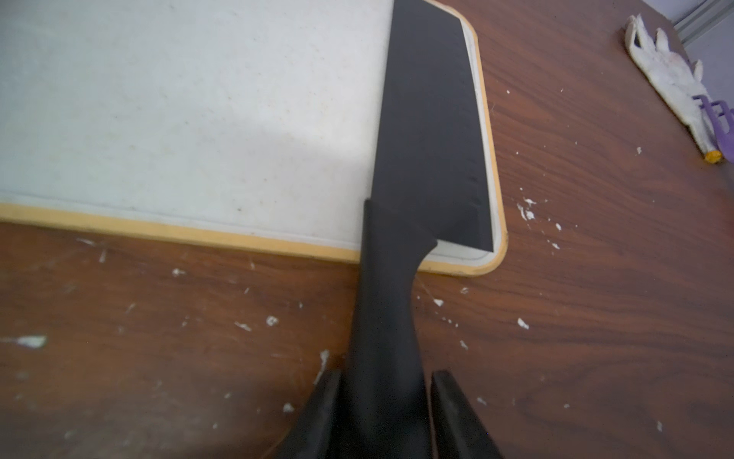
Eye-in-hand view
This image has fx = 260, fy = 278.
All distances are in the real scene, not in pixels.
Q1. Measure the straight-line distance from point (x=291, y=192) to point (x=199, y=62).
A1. roughly 73 mm

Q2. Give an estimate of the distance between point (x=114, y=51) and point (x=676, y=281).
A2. roughly 379 mm

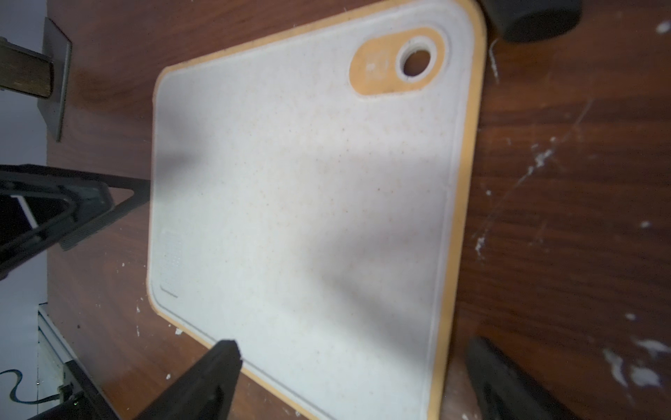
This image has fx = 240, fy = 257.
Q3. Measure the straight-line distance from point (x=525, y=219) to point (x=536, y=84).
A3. roughly 45 mm

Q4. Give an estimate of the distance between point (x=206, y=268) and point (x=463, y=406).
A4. roughly 178 mm

